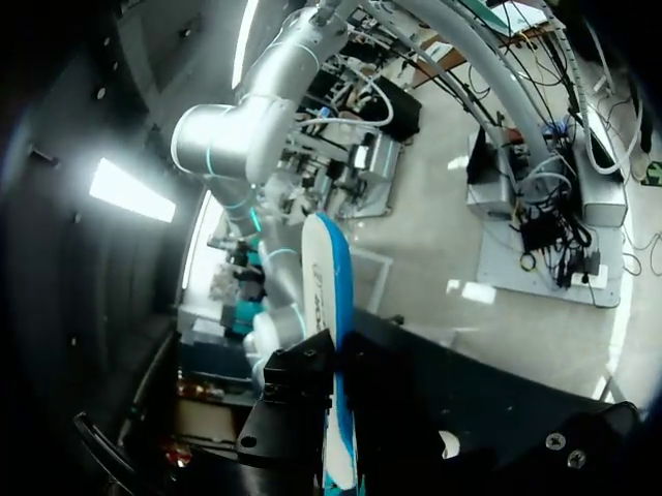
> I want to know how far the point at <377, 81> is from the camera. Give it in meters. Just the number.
1.471
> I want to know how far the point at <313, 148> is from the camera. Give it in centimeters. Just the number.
188.4
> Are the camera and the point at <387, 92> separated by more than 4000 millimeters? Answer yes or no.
No.
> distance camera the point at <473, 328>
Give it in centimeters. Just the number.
92.0
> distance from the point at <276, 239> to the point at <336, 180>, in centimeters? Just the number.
194.4
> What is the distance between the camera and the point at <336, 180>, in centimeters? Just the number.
232.3
